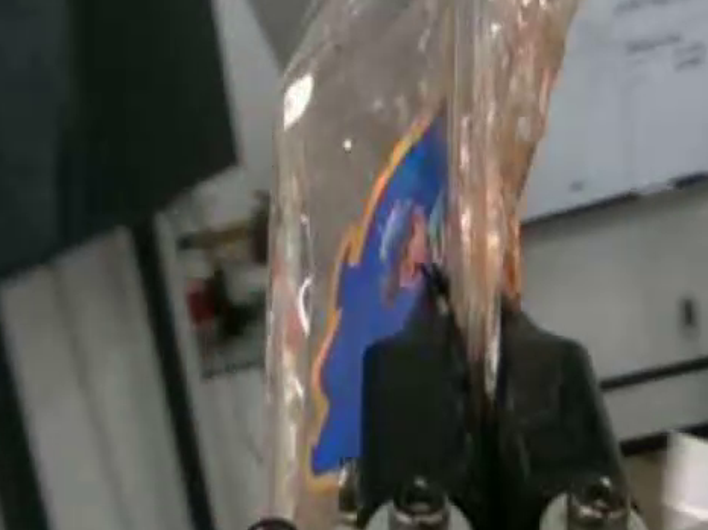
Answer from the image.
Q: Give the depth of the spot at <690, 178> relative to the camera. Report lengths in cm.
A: 256.6
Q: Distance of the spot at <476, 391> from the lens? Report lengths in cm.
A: 11.6
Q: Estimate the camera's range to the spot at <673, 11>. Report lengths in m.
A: 2.512
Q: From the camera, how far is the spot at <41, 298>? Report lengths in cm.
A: 104.3
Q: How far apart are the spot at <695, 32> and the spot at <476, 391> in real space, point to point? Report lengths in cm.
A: 273.6
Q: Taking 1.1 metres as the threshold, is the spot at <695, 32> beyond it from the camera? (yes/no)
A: yes
